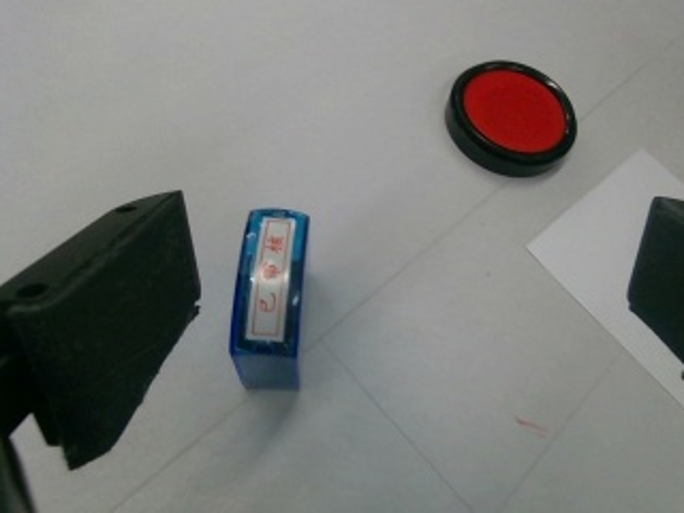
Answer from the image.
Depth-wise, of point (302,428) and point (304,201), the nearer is point (302,428).
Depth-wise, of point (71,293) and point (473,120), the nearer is point (71,293).
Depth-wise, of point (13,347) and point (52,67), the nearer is point (13,347).
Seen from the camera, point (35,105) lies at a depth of 0.222 metres.
